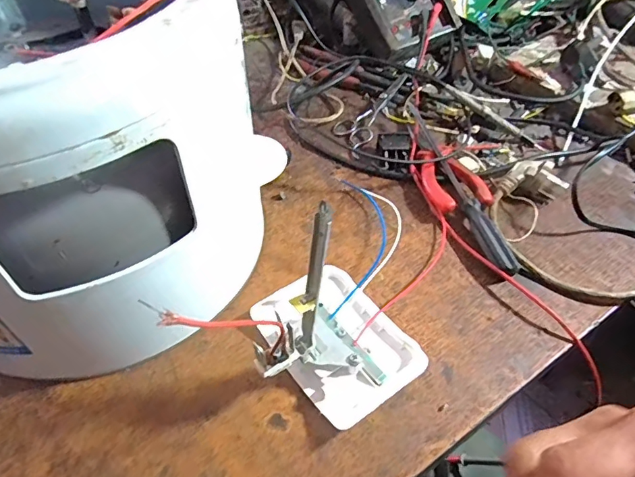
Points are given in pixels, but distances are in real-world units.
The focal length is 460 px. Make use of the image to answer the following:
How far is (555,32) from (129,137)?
60.3cm

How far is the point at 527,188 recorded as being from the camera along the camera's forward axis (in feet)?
1.362

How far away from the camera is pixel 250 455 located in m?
0.281

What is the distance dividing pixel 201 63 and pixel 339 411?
0.218 meters

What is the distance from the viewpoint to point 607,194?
1.428 ft

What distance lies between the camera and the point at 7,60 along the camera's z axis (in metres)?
0.321

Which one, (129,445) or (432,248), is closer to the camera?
(129,445)

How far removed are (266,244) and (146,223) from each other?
0.140 metres

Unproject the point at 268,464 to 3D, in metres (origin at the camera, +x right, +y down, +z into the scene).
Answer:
(-0.030, 0.137, 0.277)

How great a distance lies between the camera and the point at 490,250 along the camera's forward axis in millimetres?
370

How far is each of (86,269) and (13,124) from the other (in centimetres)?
9.6

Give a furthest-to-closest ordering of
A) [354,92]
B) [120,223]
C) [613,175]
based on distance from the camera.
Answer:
1. [354,92]
2. [613,175]
3. [120,223]

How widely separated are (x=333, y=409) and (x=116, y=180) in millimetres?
186

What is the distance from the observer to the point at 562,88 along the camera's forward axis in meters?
0.506

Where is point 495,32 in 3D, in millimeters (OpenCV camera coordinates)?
(247, -285, 631)

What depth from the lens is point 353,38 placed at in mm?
616

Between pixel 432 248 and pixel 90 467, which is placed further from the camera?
pixel 432 248

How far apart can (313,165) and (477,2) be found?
1.190ft

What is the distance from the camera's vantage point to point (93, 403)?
30.3cm

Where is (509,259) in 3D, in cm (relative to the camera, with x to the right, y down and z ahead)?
(15.2, 1.6, 36.0)

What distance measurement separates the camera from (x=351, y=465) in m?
0.277

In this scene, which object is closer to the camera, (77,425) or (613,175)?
(77,425)

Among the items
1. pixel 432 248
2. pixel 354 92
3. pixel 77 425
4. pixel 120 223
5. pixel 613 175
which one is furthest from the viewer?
pixel 354 92
